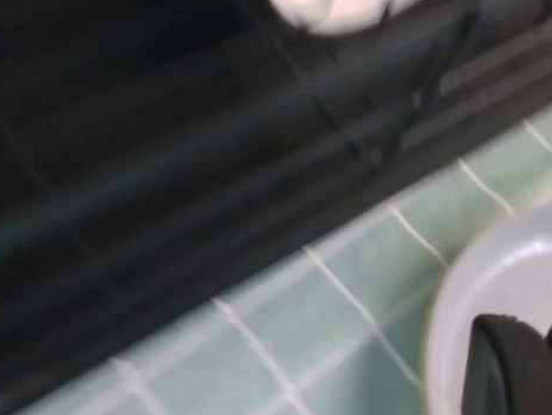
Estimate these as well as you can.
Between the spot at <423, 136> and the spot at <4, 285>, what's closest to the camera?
the spot at <4, 285>
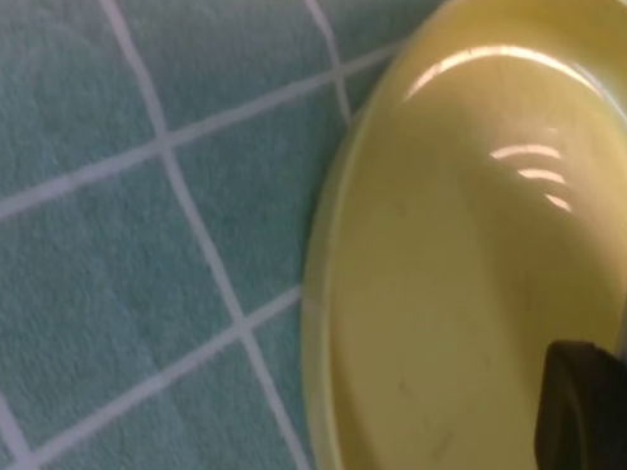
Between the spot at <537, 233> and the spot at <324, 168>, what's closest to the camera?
the spot at <324, 168>
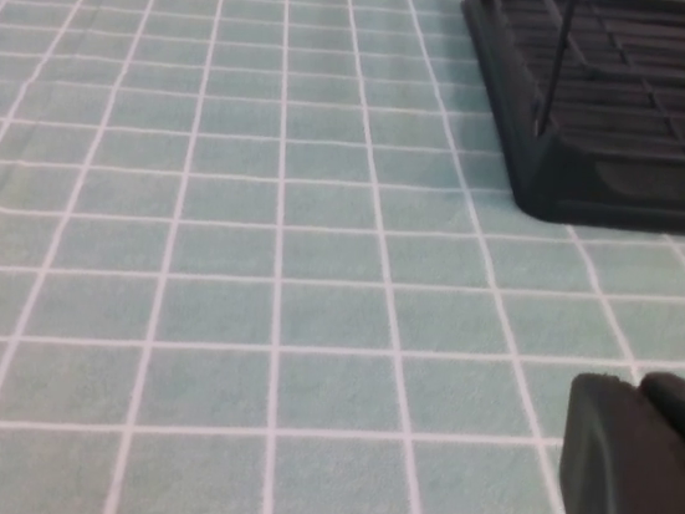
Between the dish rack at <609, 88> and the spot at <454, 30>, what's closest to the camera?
the dish rack at <609, 88>
